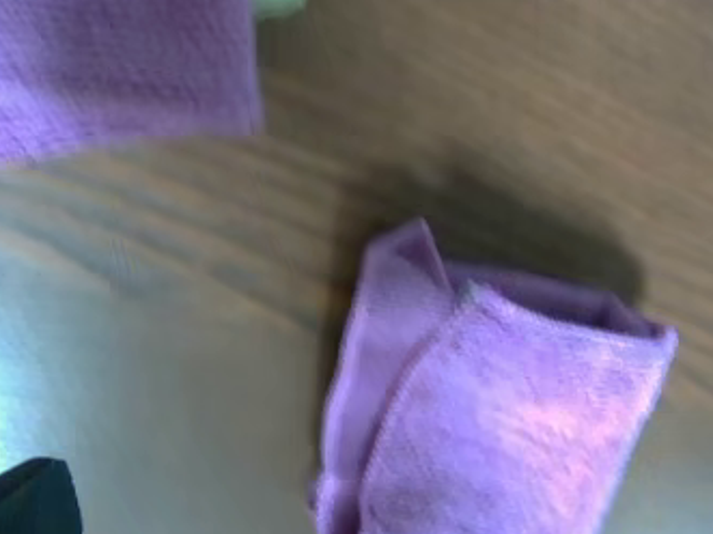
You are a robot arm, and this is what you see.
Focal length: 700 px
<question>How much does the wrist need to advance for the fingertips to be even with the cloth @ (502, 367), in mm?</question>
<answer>It's 128 mm.</answer>
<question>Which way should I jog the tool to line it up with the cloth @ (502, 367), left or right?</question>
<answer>Right!</answer>
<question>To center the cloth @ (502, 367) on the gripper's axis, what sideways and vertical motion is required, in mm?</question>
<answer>Move the gripper 39 mm to the right and 70 mm down.</answer>
